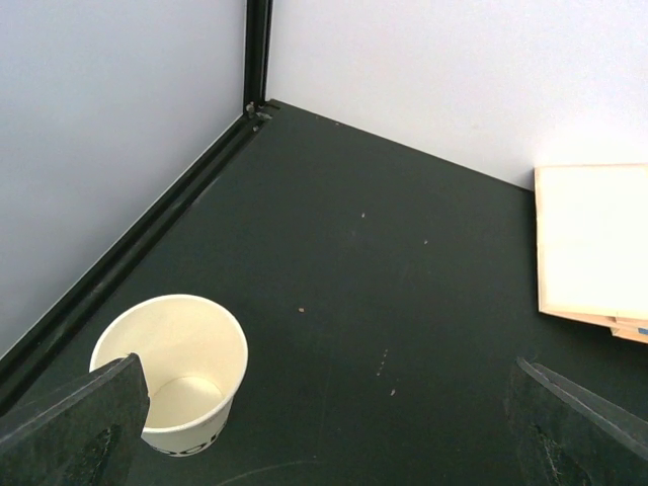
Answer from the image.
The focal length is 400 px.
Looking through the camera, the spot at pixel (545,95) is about 0.54 m away.
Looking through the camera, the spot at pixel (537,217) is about 0.55 m away.
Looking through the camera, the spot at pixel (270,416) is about 0.33 m away.
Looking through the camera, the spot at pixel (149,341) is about 0.27 m away.
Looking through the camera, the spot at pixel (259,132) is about 0.59 m away.
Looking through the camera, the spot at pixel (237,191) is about 0.50 m away.
